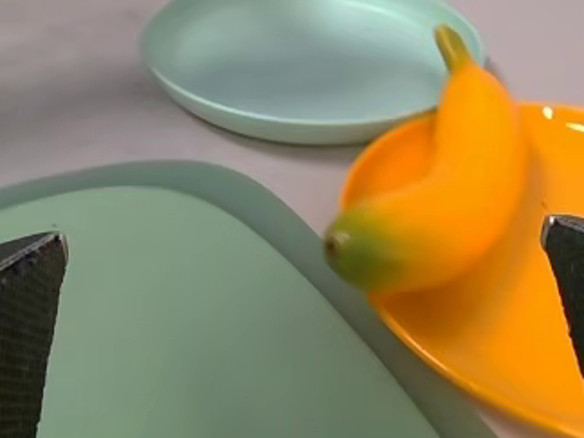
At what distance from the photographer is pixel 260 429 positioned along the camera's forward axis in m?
0.223

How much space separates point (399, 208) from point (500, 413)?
73 mm

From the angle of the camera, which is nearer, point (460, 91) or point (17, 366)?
point (17, 366)

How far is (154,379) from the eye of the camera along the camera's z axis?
0.771 ft

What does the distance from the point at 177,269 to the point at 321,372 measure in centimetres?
7.1

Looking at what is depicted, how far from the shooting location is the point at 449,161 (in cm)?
28.4

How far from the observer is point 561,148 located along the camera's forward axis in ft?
1.123

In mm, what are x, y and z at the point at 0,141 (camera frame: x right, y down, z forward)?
(-142, -38, 337)

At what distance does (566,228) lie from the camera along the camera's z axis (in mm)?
100

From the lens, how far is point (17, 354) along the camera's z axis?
0.079 metres

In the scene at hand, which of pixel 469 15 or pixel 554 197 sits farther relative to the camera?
pixel 469 15

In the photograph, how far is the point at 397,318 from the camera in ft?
0.819

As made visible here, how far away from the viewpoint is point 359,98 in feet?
1.230

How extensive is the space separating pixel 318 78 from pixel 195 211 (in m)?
0.135

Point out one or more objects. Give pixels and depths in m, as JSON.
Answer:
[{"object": "long yellow toy banana", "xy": [447, 179], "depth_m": 0.269}]

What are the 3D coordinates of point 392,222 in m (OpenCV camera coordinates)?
(0.032, 0.001, 0.233)

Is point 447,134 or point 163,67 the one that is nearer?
point 447,134
